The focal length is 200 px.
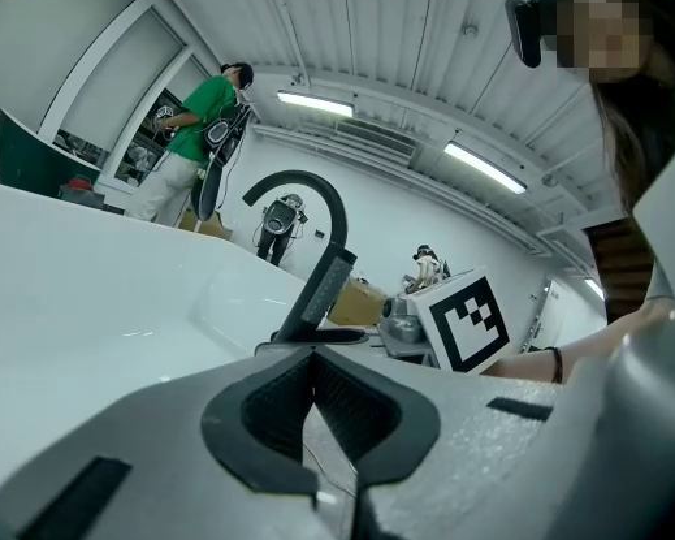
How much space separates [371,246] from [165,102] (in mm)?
4081

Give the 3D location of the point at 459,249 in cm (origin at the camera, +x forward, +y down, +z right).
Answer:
(328.8, -33.4, 219.4)

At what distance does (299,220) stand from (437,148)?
2.209m

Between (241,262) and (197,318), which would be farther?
(241,262)

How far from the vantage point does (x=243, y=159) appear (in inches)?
139.01

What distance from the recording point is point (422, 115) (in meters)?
2.056

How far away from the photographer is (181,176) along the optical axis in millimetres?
879

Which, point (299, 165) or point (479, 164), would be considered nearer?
point (479, 164)

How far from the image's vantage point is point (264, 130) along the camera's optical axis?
320.8 cm

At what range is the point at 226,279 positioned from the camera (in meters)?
1.002

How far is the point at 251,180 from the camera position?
3599mm

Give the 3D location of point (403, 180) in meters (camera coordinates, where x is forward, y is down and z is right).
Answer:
(3.327, -1.608, 1.246)

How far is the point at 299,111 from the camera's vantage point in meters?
2.866

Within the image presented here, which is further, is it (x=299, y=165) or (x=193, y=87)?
(x=299, y=165)

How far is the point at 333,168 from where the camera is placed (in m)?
3.482

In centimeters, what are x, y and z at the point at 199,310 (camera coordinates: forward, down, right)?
(89.2, 23.3, -72.7)

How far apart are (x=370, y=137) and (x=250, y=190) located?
3123mm

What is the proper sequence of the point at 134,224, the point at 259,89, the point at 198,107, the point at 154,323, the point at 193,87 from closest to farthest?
the point at 134,224
the point at 154,323
the point at 198,107
the point at 193,87
the point at 259,89

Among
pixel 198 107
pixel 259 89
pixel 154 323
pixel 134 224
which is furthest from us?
pixel 259 89

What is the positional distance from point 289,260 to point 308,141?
7.486ft

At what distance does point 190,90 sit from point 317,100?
6.818ft

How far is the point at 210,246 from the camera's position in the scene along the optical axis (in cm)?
92.5

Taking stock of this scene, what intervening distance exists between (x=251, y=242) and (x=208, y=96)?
3.009m
